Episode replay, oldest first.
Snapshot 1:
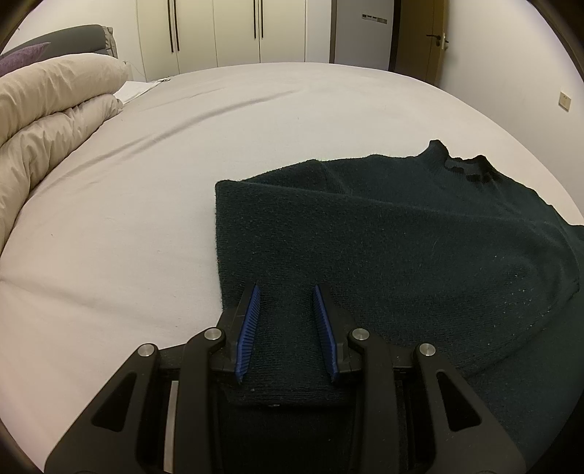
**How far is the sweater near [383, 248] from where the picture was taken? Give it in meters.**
roughly 0.131 m

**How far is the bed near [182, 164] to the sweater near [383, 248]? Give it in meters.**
roughly 0.207 m

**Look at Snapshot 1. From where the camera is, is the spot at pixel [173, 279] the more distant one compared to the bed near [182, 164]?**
nope

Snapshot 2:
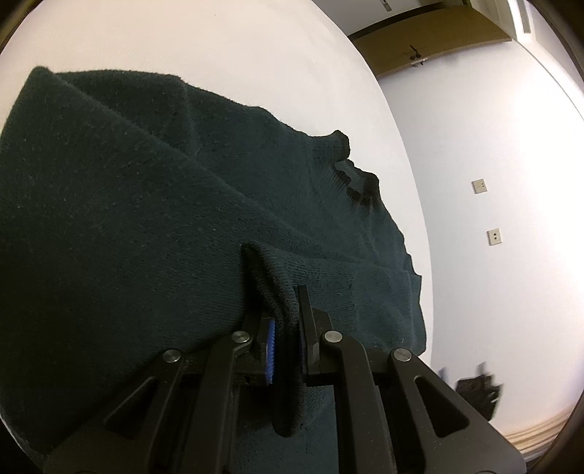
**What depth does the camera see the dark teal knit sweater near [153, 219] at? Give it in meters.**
roughly 0.070 m

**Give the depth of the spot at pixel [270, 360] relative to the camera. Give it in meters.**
roughly 0.070 m

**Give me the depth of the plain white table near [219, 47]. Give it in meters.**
roughly 0.120 m

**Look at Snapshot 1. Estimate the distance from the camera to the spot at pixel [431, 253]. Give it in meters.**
roughly 0.130 m

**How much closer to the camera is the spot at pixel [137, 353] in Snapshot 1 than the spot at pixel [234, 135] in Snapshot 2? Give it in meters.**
0.049 m

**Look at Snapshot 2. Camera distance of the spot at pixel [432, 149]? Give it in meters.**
roughly 1.313 m

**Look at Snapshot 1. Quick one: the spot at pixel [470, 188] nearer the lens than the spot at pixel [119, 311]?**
nope

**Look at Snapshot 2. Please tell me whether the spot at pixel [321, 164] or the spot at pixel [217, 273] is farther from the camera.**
the spot at pixel [321, 164]

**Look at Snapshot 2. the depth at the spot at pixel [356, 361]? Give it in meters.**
roughly 0.062 m

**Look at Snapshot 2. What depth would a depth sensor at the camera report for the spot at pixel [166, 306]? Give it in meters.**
roughly 0.071 m

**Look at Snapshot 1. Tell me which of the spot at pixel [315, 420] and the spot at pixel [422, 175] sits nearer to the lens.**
the spot at pixel [315, 420]

